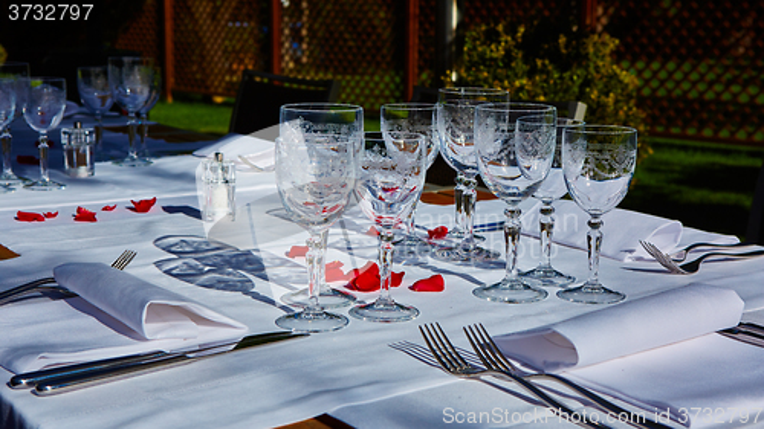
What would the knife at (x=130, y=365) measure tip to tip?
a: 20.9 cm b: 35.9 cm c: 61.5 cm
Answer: a
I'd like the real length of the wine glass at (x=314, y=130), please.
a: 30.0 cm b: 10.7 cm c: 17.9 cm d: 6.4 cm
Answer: c
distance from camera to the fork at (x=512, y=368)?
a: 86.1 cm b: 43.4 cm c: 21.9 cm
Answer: a
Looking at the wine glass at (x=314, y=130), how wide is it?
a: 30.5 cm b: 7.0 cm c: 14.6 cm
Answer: b
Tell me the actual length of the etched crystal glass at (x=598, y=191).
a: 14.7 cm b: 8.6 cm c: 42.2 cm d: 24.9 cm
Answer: a
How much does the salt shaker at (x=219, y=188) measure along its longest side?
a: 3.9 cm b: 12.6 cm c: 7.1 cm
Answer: c
